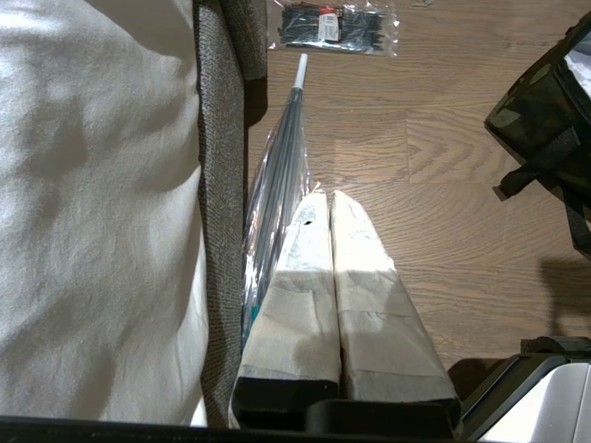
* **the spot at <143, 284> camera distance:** 8.7 inches.
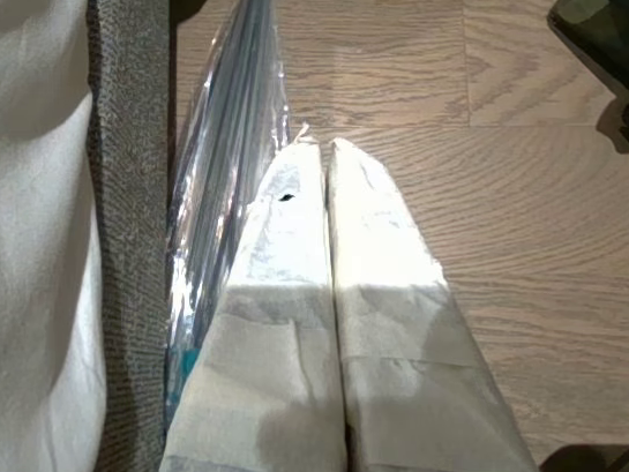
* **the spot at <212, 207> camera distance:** 21.5 inches.
